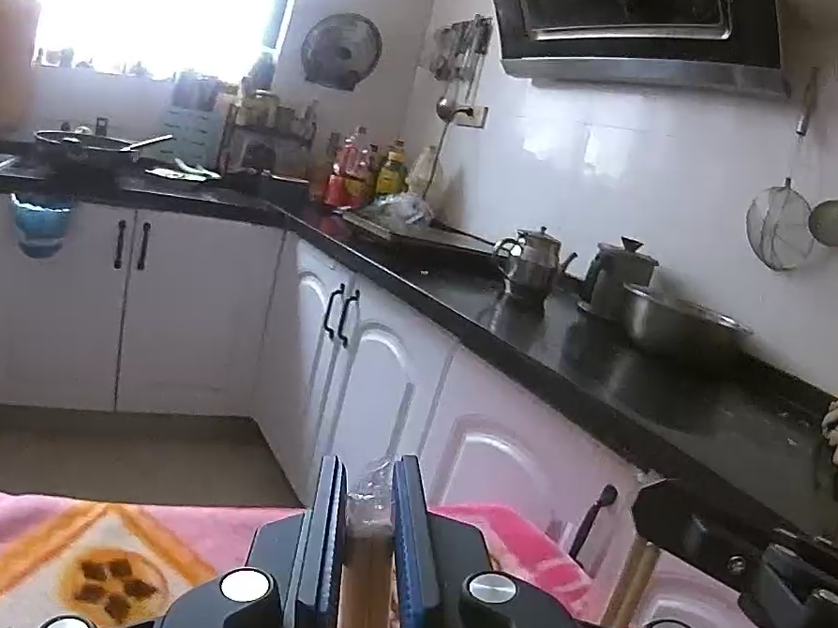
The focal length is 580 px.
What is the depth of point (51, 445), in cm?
139.9
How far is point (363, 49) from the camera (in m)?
1.951
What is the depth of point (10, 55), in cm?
145.9
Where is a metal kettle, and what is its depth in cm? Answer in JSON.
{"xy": [531, 263], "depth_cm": 108.7}
